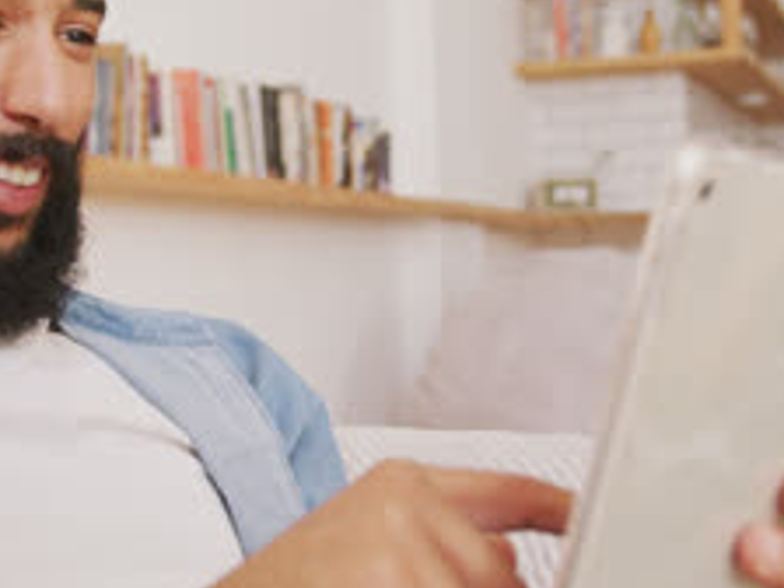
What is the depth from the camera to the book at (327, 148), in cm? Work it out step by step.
Edge pixels: (324, 99), (327, 186)
Physical span across the view: about 21.6 cm
Apparent span = sqrt((327 - 324)^2 + (186 - 99)^2) = 87 px
Focal length: about 1360 px
Depth = focal length * physical span / apparent span = 1360 * 21.6 / 87 = 337.7 cm
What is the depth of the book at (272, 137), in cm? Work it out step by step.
Edge pixels: (270, 85), (274, 178)
Physical span across the view: about 20.9 cm
Apparent span = sqrt((274 - 270)^2 + (178 - 85)^2) = 93 px
Depth = focal length * physical span / apparent span = 1360 * 20.9 / 93 = 305.6 cm
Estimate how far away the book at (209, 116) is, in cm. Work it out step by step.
Edge pixels: (209, 75), (212, 171)
Physical span across the view: about 20.1 cm
Apparent span = sqrt((212 - 209)^2 + (171 - 75)^2) = 96 px
Depth = focal length * physical span / apparent span = 1360 * 20.1 / 96 = 284.8 cm
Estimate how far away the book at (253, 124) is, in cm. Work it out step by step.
Edge pixels: (250, 82), (257, 177)
Physical span across the view: about 20.8 cm
Apparent span = sqrt((257 - 250)^2 + (177 - 82)^2) = 95 px
Depth = focal length * physical span / apparent span = 1360 * 20.8 / 95 = 297.8 cm
